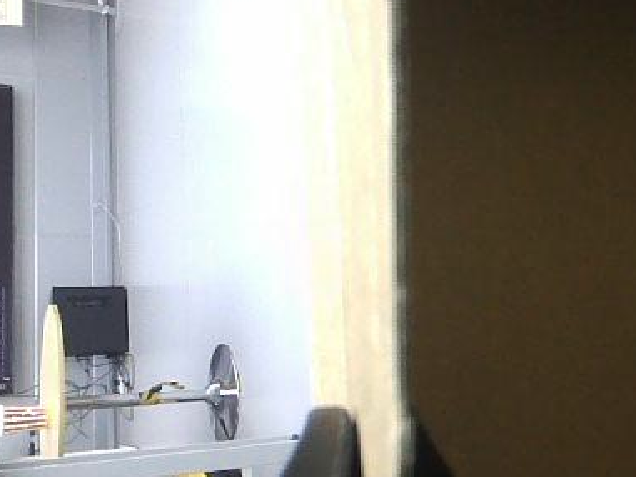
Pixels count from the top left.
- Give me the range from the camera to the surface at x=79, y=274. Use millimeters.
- Roughly 5874 millimeters.
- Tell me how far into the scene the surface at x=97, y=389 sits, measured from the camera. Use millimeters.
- 5693 millimeters or so.
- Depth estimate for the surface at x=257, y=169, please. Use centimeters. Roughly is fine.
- Looks like 392 centimeters.
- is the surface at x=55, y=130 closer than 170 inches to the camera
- No
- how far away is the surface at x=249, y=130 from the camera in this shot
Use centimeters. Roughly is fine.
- I'd say 403 centimeters.
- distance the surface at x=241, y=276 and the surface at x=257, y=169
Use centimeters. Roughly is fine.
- Straight line: 54 centimeters.
